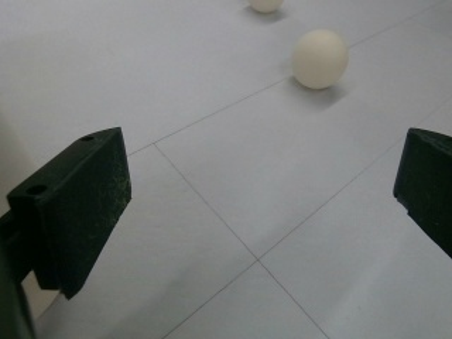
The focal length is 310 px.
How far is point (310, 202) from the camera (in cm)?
16.3
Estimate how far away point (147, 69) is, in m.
0.227
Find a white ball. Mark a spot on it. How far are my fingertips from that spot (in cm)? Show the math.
Where the fingertips would meet: pixel (256, 156), depth ≈ 10.8 cm
White ball: pixel (321, 52), depth ≈ 20.2 cm
Ahead = object depth - fingertip depth = 20.2 - 10.8 = 9.4 cm
Right of the fingertips ≈ 4.7 cm
Down from the fingertips ≈ -7.2 cm
Distance = √(ahead² + right² + down²) = √(9.4² + 4.7² + (-7.2)²) = 12.7 cm
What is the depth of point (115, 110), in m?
0.195
